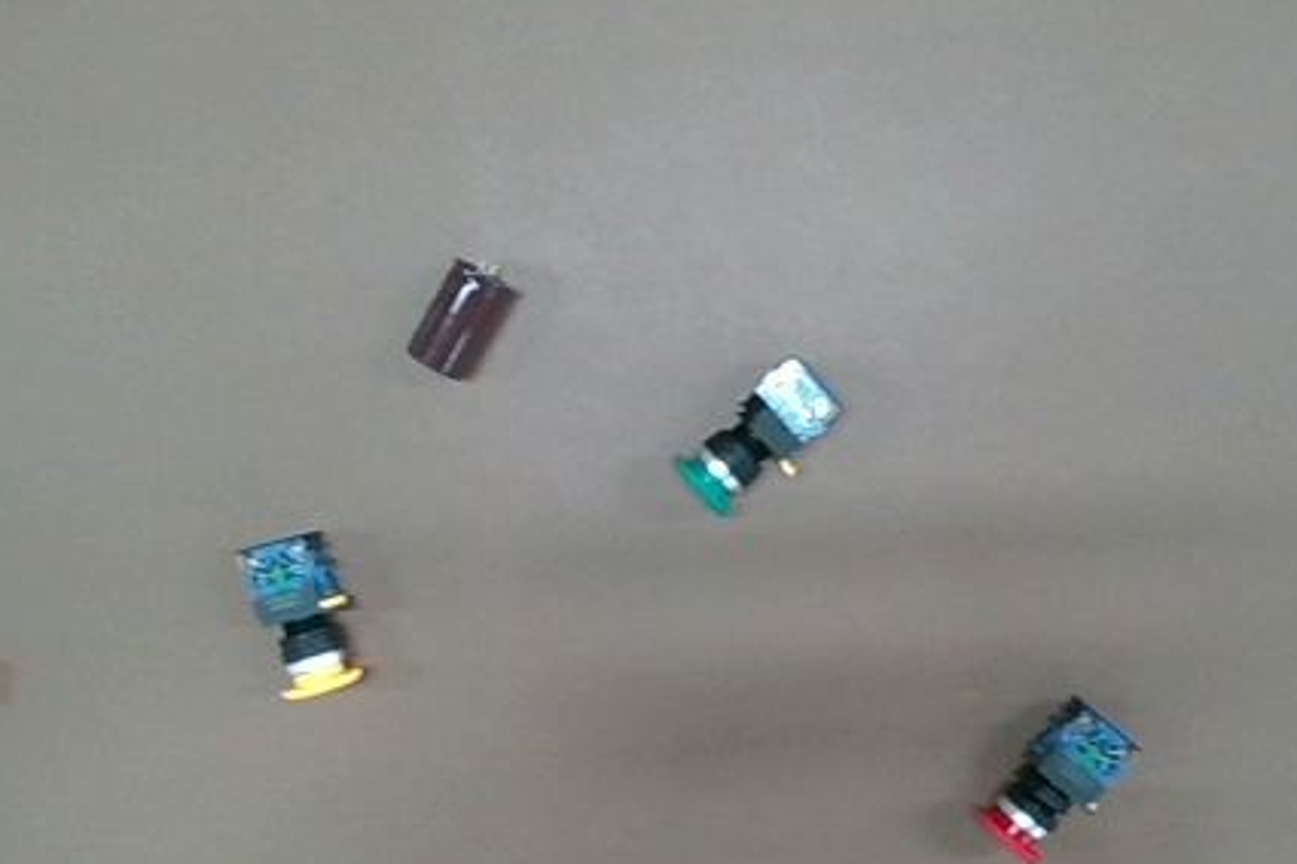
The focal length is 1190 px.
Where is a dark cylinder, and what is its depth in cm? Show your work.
Location: (471, 303)
Endpoints: (434, 367), (492, 266)
Size in the image = √((492 - 434)² + (367 - 266)²) = 116 px
Real size ≈ 5.4 cm
Distance = focal length × real size / size in the image = 1190 × 5.4 / 116 = 55.4 cm
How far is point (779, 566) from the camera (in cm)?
58.3
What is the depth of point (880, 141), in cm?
55.3
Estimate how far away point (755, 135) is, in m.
0.56
